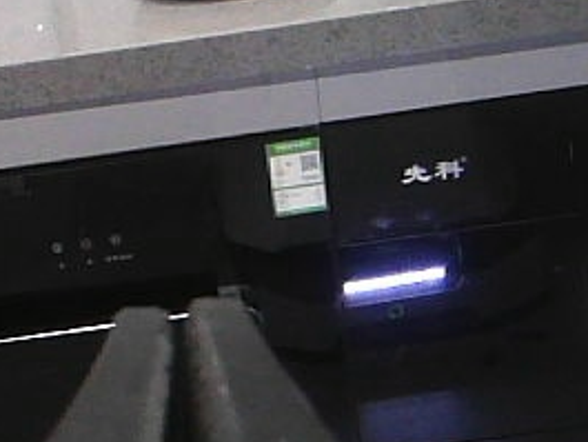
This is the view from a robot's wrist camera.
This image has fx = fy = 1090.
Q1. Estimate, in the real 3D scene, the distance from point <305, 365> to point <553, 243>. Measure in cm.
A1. approximately 23.4 cm

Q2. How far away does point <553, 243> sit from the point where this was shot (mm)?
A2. approximately 956 mm

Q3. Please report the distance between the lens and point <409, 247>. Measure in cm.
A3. approximately 94.3 cm

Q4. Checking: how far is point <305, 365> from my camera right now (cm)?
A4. approximately 97.7 cm

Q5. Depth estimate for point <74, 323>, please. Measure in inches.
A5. approximately 36.3 in

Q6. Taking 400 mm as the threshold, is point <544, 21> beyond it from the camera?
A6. yep

